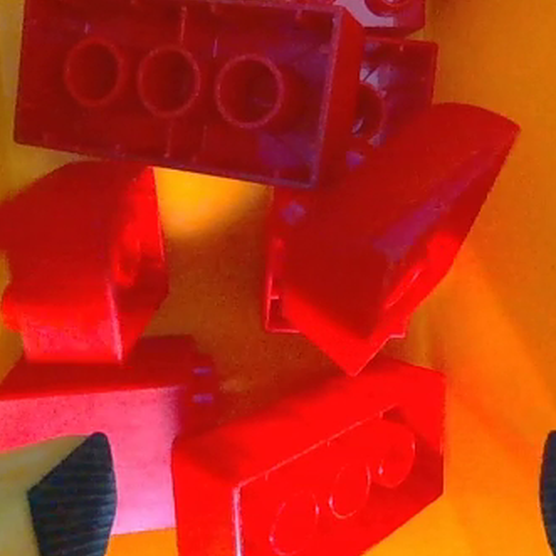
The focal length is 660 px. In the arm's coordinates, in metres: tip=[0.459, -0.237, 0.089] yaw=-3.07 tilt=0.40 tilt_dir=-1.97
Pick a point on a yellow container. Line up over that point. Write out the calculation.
Yellow container: at (546, 81)
Going straight down, the gripper lands at: (277, 341)
Gap right in the picture ≈ 0.039 m
Gap up in the picture ≈ 0.056 m
Picture right, in the arm's axes = (cos(yaw), sin(yaw)) = (cos(-3.07), sin(-3.07)) = (-0.997, -0.072)
Picture up, in the arm's axes = (-sin(yaw), cos(yaw)) = (0.072, -0.997)
Move = gap right × picture right + gap up × picture up = 0.039 × (-0.997, -0.072) + 0.056 × (0.072, -0.997) = (-0.035, -0.059) m
Goal = tip + move = (0.459, -0.237) + (-0.035, -0.059) = (0.424, -0.296) m
Distance to move = √((-0.035)² + (-0.059)²) = 0.069 m
Lined up before the move (within 0.02 m)? 0.069 ≥ 0.02, so no
